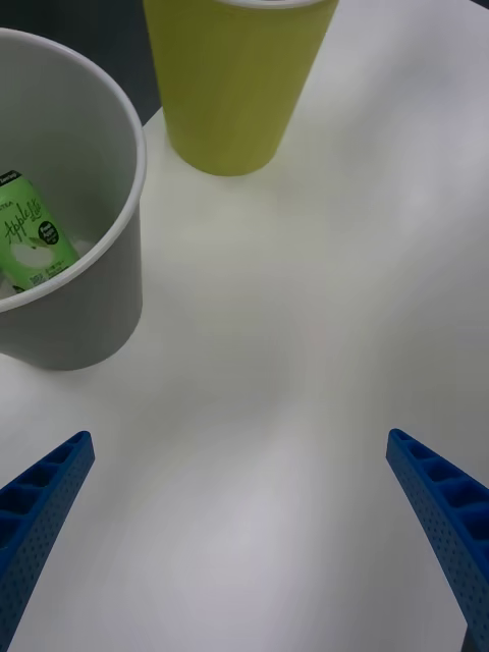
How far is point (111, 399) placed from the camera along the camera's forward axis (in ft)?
1.377

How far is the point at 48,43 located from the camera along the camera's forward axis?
0.865 ft

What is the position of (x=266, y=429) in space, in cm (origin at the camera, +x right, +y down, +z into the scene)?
(2.5, 10.8, 42.6)

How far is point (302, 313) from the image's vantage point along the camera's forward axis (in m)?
0.477

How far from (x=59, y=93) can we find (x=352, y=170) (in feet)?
1.301

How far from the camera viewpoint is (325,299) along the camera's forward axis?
0.487 metres

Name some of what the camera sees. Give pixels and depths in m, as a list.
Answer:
- plastic bottle [31, 239]: 0.324 m
- green bin [239, 83]: 0.385 m
- gray bin [71, 296]: 0.242 m

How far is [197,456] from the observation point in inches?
16.11

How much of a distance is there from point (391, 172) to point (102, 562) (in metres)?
0.592

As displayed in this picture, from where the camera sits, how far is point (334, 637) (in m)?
0.369

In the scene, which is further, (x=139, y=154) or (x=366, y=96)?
(x=366, y=96)

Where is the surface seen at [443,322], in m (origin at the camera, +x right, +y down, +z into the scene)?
(0.249, -0.007, 0.495)

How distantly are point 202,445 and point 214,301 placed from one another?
164 millimetres

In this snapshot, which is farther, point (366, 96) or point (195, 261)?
point (366, 96)

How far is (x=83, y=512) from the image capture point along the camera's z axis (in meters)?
0.381

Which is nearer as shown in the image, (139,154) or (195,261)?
(139,154)

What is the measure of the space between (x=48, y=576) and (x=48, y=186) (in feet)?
1.208

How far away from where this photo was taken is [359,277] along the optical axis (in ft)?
1.647
